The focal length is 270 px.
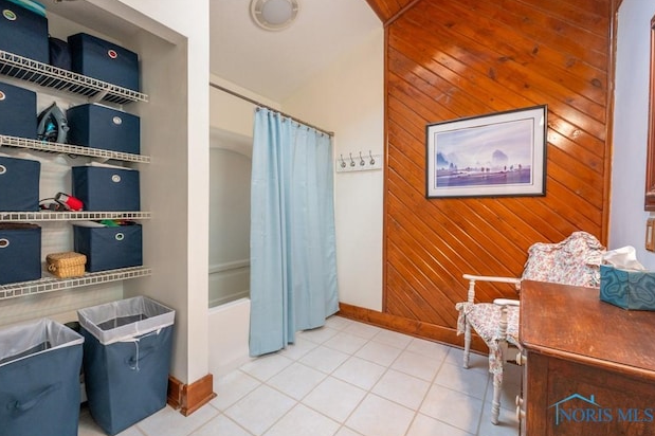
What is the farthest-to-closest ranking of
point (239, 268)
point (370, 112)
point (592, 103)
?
1. point (239, 268)
2. point (370, 112)
3. point (592, 103)

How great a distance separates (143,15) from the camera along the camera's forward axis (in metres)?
1.29

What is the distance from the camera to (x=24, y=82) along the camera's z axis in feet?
4.62

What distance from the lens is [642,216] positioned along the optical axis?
1.25 metres

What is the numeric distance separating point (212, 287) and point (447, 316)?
232cm

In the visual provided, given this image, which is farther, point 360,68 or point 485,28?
point 360,68

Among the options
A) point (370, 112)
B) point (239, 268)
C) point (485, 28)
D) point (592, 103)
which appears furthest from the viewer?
point (239, 268)

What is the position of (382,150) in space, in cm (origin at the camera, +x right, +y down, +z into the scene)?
(53, -64, 261)

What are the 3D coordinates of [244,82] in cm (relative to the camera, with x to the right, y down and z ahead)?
(-83, -137, 274)

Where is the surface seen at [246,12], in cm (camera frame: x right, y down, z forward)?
(-63, -159, 211)

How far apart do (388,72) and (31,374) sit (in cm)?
302

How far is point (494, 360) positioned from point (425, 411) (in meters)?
0.48

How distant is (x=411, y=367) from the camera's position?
1.96 m

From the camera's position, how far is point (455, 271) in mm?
2263

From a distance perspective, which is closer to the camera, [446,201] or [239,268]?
[446,201]

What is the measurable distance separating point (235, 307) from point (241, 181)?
1828 mm

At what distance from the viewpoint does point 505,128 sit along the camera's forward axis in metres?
2.05

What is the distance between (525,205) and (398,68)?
5.26ft

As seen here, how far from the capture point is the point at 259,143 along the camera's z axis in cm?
210

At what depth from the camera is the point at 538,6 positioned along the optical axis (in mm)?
1963

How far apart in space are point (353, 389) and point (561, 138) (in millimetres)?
2211

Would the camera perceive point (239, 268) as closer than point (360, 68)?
No

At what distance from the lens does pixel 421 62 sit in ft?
7.85
